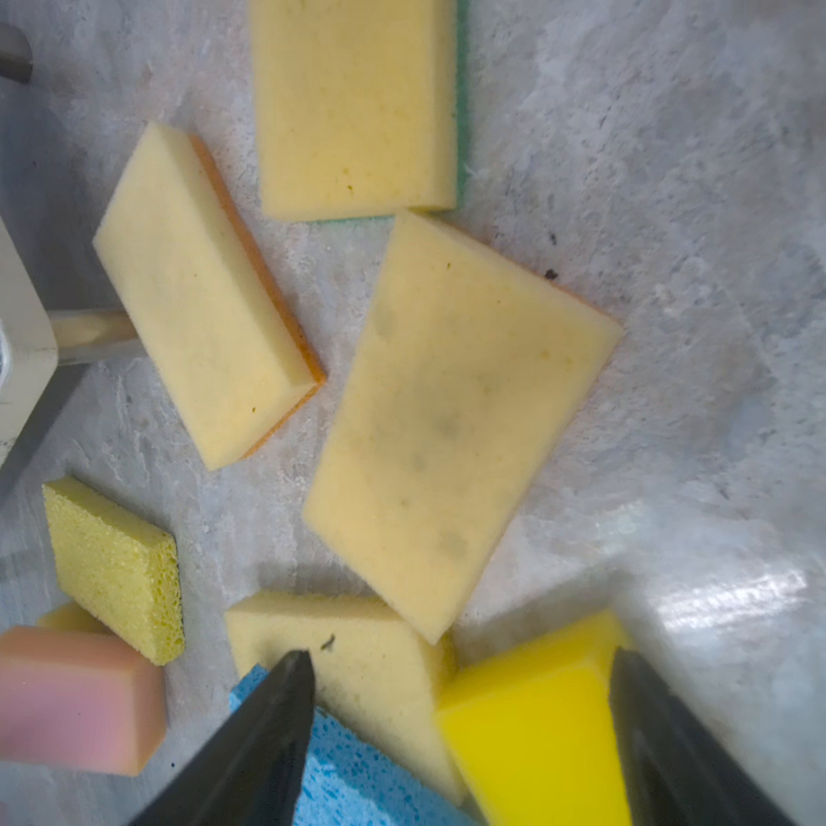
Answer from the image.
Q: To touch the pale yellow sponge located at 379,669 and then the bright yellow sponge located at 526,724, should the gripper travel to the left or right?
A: right
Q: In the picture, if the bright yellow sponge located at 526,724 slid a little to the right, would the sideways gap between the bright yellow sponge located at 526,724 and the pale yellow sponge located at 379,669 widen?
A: yes
